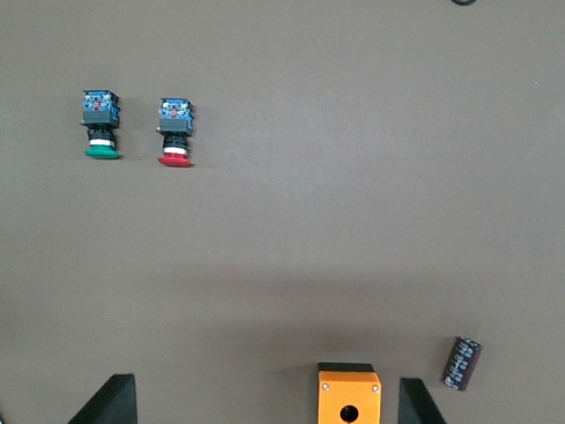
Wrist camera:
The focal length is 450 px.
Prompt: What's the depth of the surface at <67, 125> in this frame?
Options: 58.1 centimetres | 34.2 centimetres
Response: 58.1 centimetres

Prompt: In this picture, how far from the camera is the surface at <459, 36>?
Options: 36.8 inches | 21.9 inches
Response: 21.9 inches

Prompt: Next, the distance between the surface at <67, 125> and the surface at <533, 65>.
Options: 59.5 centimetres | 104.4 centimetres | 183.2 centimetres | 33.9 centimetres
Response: 59.5 centimetres

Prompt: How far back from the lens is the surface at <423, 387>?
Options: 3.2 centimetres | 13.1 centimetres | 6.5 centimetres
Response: 13.1 centimetres

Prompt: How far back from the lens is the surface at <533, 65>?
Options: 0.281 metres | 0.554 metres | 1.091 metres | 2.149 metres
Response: 0.554 metres

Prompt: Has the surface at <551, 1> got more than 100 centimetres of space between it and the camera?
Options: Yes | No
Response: No

